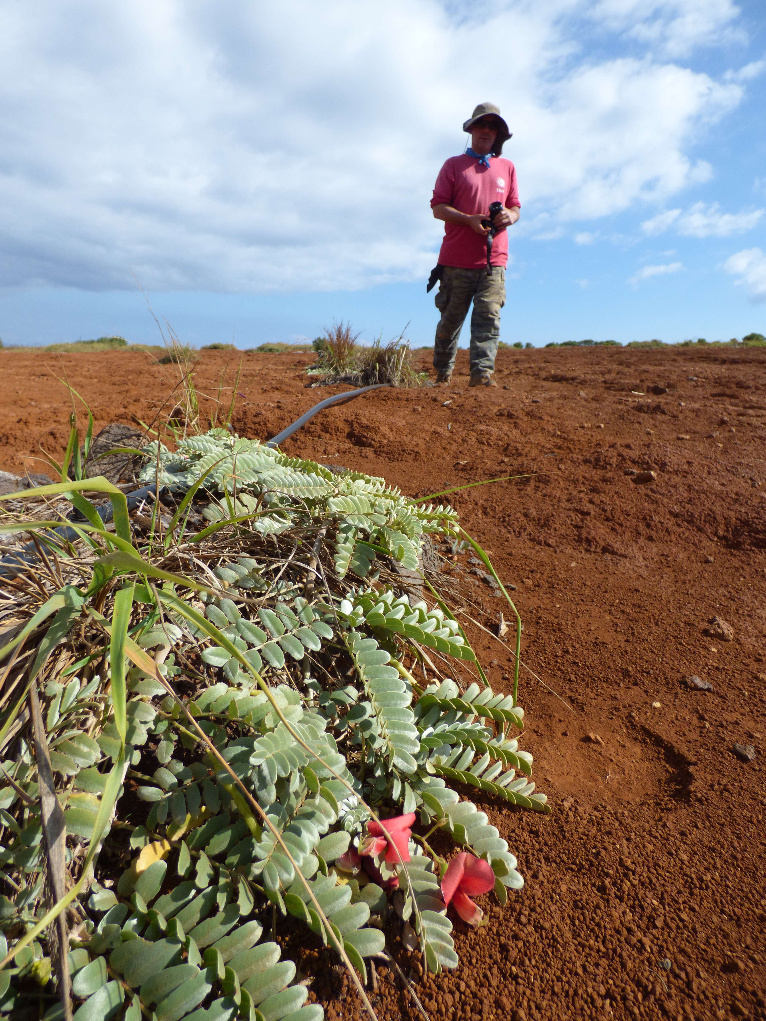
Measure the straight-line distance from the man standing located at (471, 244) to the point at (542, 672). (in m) My estimate is 3.18m.
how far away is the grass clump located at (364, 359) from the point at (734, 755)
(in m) 4.00m
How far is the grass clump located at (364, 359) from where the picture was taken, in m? 4.90m.
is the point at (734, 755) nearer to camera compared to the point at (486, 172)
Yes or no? Yes.
